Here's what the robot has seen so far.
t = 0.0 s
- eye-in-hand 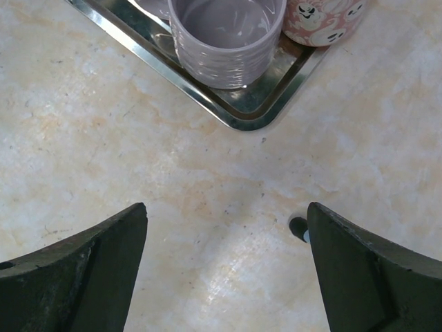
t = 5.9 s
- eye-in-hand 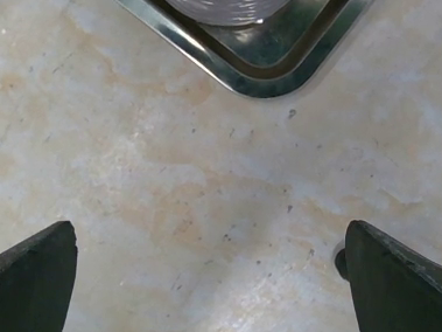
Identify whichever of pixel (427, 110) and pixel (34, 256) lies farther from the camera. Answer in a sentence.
Pixel (427, 110) is more distant.
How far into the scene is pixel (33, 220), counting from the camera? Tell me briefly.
Around 305 millimeters.
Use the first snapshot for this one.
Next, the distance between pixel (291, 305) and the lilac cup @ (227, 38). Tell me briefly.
Somewhere around 285 millimeters.
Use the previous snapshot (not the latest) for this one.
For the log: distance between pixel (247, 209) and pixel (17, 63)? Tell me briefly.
Approximately 276 millimeters.
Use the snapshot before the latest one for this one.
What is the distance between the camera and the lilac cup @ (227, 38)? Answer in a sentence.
I'd say 305 millimeters.
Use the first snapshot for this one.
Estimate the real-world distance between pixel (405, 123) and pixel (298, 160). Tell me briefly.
122 millimeters or so.
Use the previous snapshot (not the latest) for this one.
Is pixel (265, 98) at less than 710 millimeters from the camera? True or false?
true
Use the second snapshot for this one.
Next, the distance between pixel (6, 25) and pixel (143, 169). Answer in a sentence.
My estimate is 119 millimeters.
